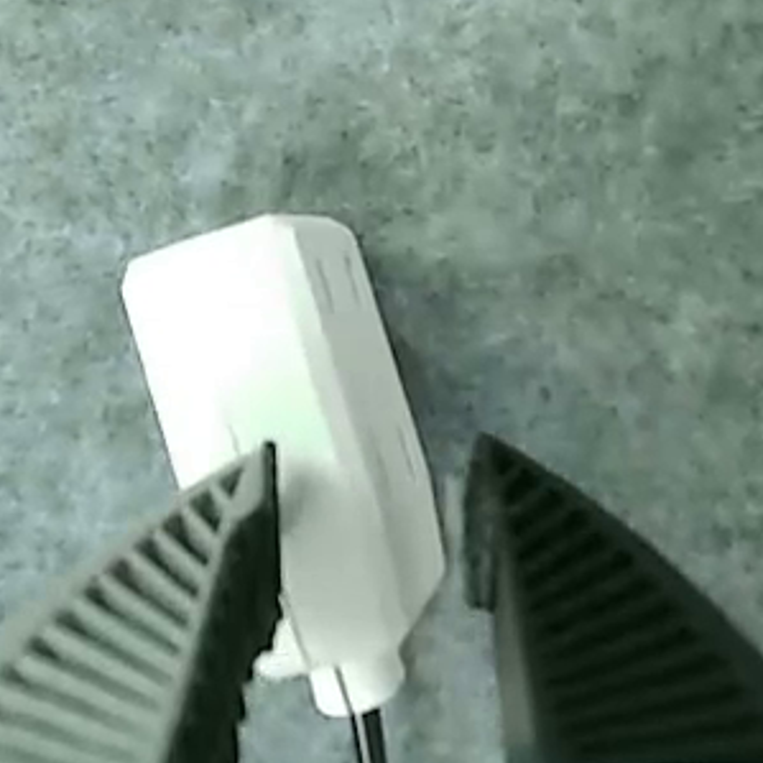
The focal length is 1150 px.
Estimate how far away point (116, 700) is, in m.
0.086
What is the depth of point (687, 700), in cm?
9.0
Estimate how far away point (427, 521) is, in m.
0.145
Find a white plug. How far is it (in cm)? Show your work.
Position in the image: (264, 345)
Edges: (225, 227), (374, 705)
Apparent size = √((374 - 225)² + (705 - 227)²) = 501 px
Real size ≈ 5.9 cm
Distance from the camera = focal length × real size / apparent size = 1150 × 5.9 / 501 = 13.5 cm
